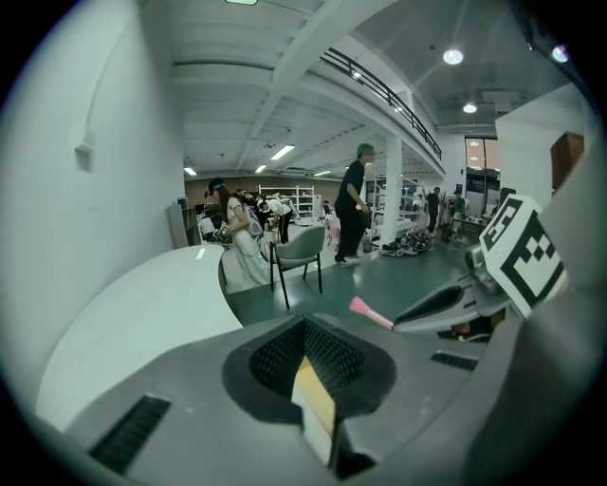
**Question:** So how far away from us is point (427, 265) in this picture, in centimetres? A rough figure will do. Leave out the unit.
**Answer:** 203

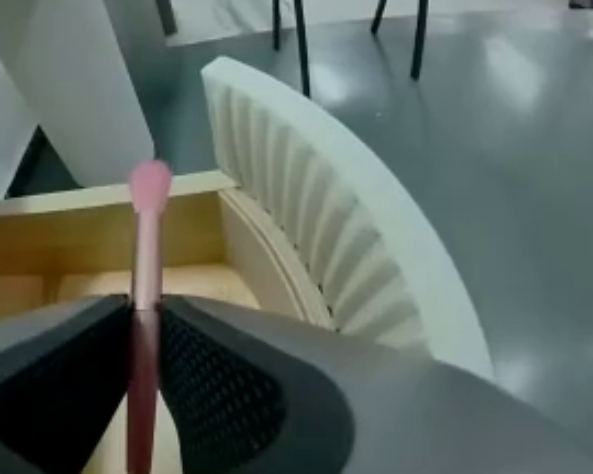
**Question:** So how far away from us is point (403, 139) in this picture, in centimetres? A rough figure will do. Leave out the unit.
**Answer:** 106

